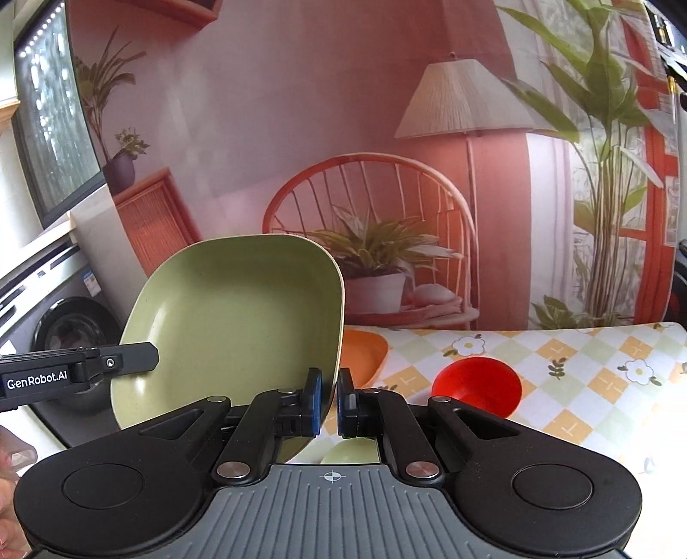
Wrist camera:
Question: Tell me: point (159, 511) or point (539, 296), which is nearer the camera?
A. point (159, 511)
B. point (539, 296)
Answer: A

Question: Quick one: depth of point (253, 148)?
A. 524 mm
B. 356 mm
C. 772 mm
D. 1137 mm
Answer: A

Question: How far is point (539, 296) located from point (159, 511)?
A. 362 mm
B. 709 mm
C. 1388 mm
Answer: B

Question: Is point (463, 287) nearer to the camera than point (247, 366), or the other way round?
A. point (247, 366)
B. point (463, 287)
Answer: A

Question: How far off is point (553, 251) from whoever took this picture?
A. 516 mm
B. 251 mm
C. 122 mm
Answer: A

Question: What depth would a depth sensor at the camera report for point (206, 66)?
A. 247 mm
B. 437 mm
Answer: B

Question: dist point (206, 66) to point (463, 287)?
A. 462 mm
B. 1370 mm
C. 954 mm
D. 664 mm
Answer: D

